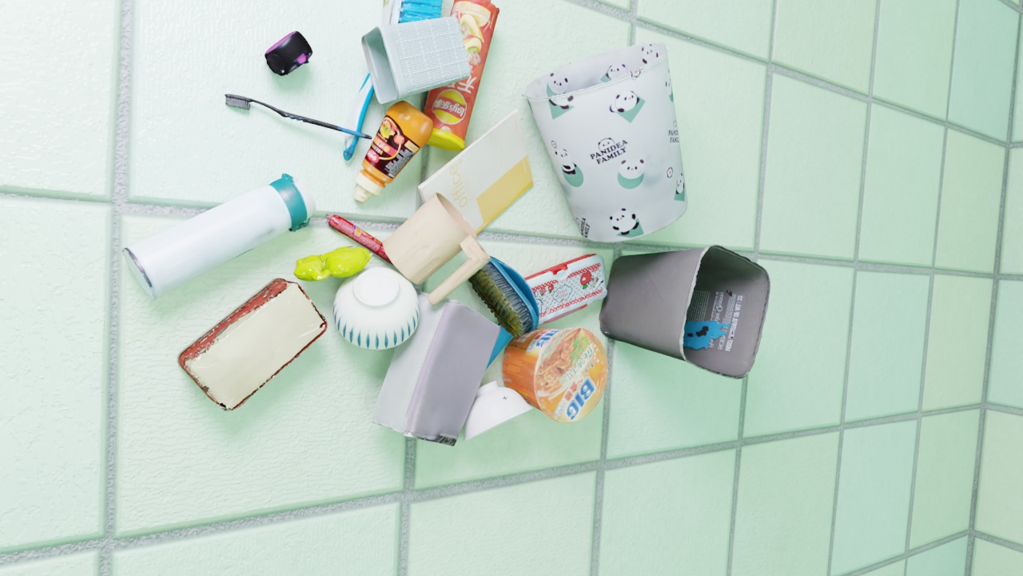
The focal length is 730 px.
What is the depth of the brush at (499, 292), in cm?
111.7
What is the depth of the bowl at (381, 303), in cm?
98.0
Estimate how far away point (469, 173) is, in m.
1.093
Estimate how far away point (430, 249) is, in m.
0.962
